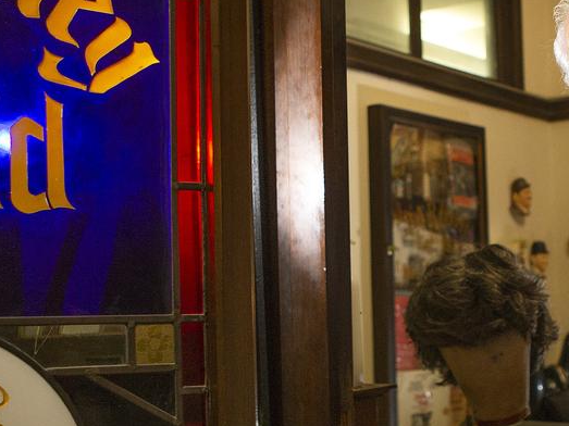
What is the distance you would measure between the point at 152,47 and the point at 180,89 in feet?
0.26

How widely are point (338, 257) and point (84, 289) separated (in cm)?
41

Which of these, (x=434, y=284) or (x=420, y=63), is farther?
(x=420, y=63)

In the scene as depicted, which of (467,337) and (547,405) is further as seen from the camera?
(547,405)

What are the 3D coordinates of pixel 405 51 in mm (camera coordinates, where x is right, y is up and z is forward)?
(629, 846, 5550)

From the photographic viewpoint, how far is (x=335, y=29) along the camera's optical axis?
5.94 ft

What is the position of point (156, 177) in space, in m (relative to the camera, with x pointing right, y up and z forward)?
(-0.20, 0.06, 1.75)

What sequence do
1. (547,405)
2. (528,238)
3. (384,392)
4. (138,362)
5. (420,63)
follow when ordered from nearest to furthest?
(138,362)
(384,392)
(547,405)
(420,63)
(528,238)

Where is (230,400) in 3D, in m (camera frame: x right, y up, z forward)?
(-0.09, -0.30, 1.78)

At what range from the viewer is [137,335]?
1706 millimetres

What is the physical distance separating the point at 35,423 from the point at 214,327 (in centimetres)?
32

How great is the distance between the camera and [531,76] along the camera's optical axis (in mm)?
6572

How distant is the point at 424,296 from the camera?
2.53m

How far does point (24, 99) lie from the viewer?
165 centimetres

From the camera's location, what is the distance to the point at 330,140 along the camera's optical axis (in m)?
1.79

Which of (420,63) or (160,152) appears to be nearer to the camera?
(160,152)

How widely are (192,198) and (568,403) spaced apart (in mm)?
3098

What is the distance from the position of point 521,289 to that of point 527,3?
439cm

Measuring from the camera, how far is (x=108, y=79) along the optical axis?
1723 millimetres

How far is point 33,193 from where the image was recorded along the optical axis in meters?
1.64

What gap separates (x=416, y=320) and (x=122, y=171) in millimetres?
1033

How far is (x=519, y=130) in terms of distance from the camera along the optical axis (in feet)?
20.9

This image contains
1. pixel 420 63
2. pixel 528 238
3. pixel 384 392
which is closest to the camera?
pixel 384 392
